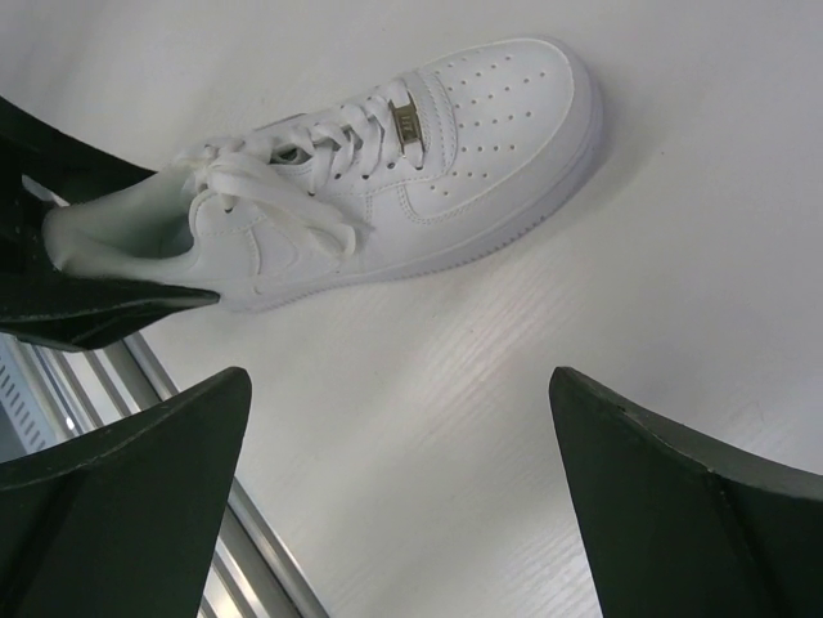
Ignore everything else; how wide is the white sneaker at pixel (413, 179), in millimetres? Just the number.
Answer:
93
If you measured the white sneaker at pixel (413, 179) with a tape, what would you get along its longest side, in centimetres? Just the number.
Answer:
25.0
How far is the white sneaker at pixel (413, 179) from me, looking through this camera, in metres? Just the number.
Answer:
0.240
